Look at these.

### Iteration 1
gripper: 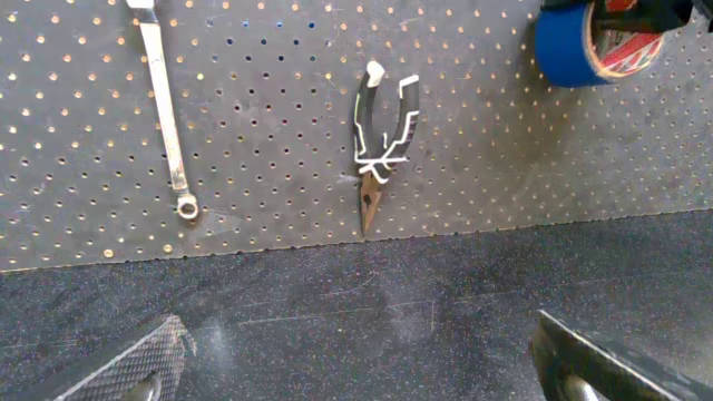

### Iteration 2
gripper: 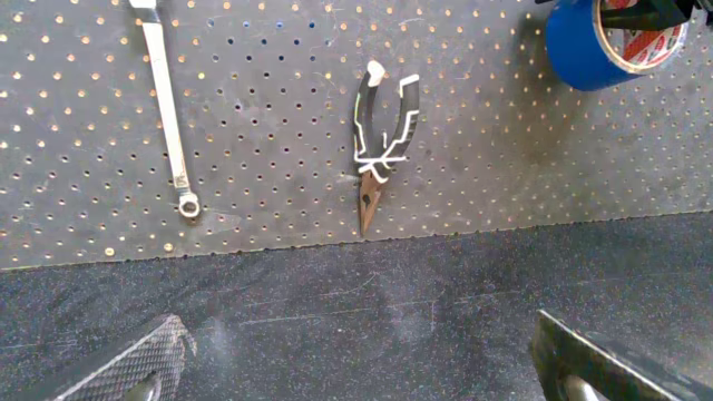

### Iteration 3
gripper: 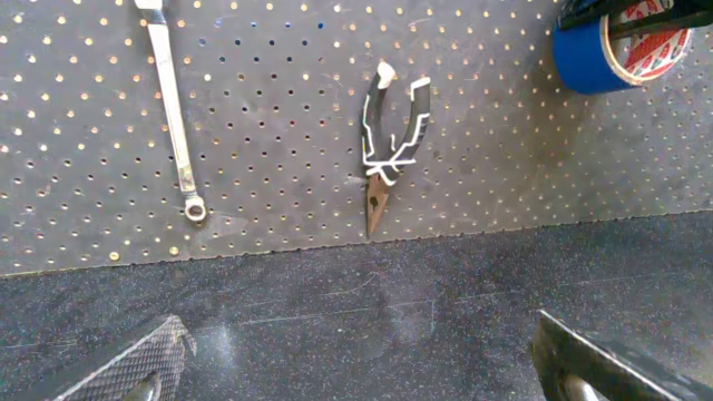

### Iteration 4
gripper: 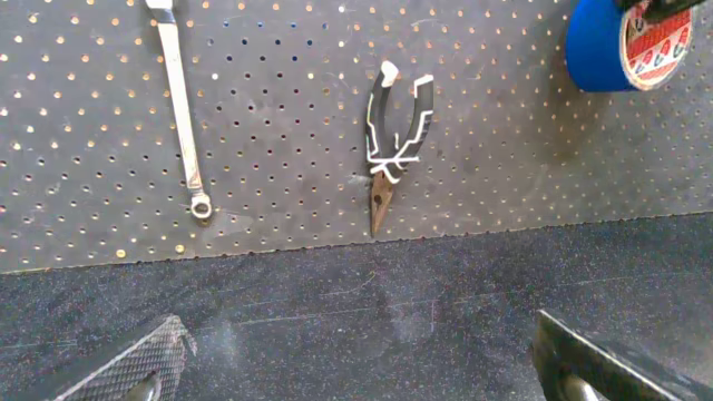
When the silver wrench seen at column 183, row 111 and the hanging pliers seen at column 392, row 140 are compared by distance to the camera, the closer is the silver wrench.
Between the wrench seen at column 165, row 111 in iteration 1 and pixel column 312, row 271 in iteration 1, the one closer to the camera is the wrench seen at column 165, row 111 in iteration 1.
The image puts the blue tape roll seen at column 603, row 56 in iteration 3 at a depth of 11.2 inches.
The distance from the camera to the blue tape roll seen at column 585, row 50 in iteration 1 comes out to 11.4 inches.
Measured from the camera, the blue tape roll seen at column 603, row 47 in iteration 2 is 10.9 inches away.
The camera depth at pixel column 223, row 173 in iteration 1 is 12.7 inches.
